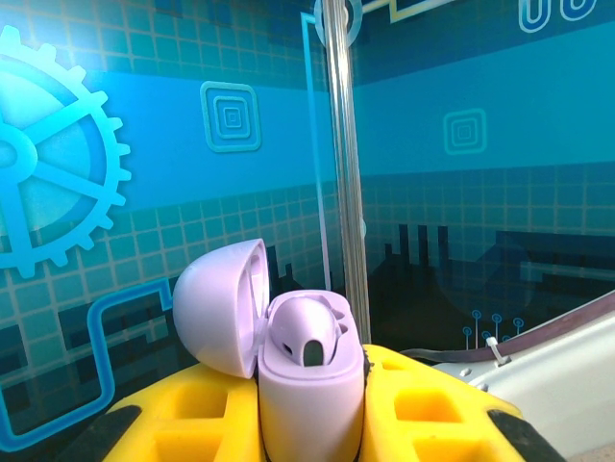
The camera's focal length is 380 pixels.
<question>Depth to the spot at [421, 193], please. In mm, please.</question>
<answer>746</answer>
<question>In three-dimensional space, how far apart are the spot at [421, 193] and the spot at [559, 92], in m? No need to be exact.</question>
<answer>0.28</answer>
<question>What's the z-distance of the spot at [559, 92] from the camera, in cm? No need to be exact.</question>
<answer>56</answer>
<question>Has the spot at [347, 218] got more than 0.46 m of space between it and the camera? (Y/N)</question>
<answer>Y.</answer>
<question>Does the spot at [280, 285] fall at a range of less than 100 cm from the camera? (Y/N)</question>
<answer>Y.</answer>
